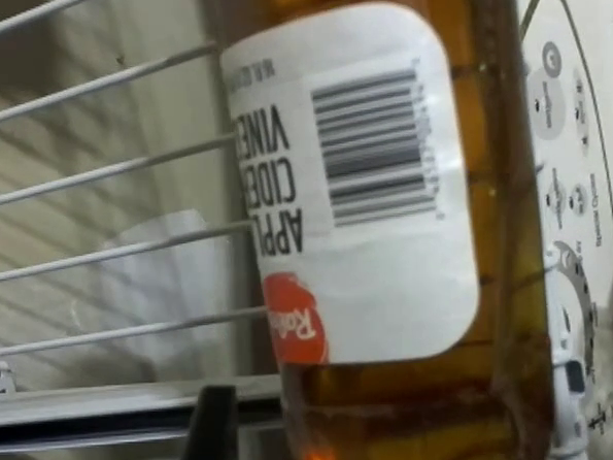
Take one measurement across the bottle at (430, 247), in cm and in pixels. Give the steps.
True span ~ 6.0 cm
Edges: (259, 267), (539, 236)
Span in the image = sqrt((539 - 259)**2 + (267 - 236)**2) = 282 px
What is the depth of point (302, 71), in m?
0.14
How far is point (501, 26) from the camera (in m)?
0.15
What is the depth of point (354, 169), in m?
0.14
